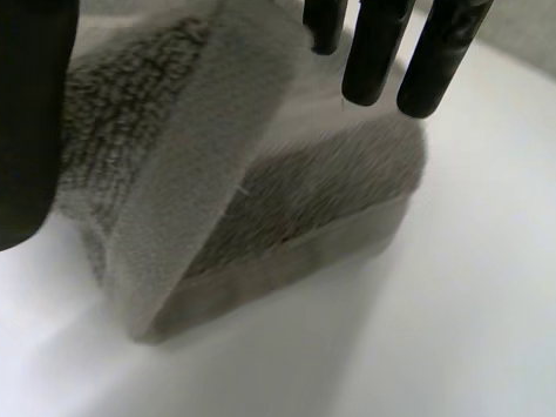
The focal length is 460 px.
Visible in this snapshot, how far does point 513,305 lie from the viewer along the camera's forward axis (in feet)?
1.05

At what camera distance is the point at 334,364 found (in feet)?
0.87

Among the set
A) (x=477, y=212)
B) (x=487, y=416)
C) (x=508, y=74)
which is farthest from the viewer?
(x=508, y=74)

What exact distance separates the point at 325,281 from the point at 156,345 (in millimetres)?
110

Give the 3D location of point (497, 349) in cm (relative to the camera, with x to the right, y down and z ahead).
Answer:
(13.5, 8.6, 29.7)

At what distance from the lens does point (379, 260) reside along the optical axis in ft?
1.04

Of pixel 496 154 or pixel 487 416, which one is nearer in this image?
pixel 487 416

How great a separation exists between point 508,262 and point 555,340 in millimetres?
57

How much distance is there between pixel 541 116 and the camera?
0.47 metres

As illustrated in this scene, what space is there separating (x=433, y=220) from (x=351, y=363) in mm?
136

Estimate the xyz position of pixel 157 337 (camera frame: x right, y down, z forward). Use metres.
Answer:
(-0.066, 0.070, 0.249)

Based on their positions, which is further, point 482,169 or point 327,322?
point 482,169

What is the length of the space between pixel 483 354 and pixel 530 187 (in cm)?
16.9

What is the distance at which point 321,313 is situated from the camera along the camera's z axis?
0.924ft

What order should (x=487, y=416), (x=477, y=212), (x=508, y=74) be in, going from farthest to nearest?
1. (x=508, y=74)
2. (x=477, y=212)
3. (x=487, y=416)

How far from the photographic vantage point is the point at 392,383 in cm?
26.8

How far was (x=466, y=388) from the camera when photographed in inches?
10.89

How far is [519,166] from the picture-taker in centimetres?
41.0

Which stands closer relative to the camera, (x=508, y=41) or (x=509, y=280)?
(x=509, y=280)

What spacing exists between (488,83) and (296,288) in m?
0.34

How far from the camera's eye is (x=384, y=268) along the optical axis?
31.3cm

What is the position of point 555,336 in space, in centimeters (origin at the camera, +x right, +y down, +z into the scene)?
(17.7, 8.2, 31.1)

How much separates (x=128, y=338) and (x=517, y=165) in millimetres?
347
